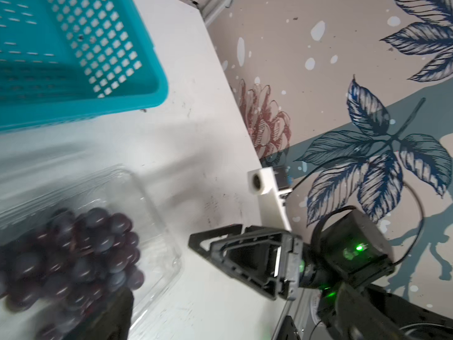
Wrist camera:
Q: Tell the distance of the fingers tips to the container @ 3,334. Give it in cm.
A: 21.3 cm
Q: Tell the distance of the fingers tips to the teal basket @ 43,59. Give it in cm.
A: 31.5 cm
